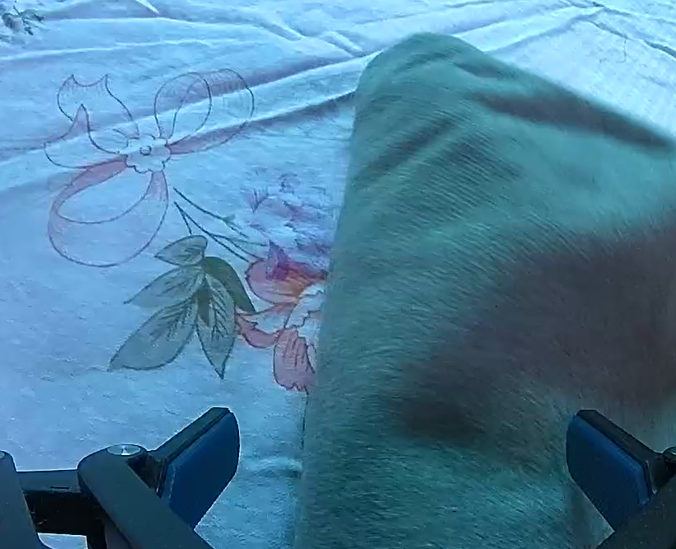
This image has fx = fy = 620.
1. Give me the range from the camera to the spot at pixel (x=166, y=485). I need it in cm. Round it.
10cm.
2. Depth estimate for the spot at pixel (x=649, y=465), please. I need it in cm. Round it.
9cm.
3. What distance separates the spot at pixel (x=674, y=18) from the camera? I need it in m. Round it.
0.47m.
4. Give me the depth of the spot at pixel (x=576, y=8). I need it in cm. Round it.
42cm.
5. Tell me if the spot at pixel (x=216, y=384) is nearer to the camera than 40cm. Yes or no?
Yes.
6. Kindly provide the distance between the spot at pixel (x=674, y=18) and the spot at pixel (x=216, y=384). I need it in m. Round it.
0.52m.
